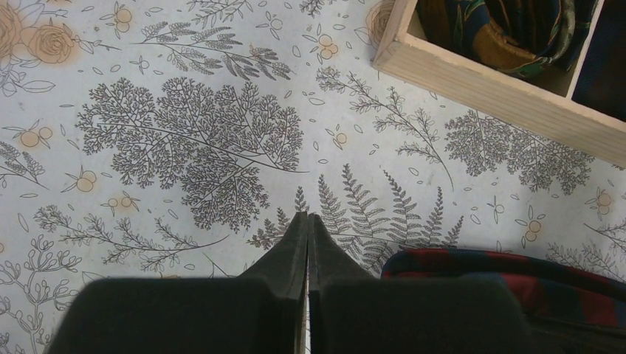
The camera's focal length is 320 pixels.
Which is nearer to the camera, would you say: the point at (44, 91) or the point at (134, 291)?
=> point at (134, 291)
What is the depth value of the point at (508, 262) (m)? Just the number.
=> 0.229
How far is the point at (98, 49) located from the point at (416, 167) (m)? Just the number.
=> 0.240
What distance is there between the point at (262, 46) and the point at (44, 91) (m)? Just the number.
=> 0.152
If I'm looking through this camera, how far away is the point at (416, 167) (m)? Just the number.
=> 0.233
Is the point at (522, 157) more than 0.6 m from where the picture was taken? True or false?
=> False.
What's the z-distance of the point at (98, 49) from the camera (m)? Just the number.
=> 0.218
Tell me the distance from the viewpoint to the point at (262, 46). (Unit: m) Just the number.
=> 0.226
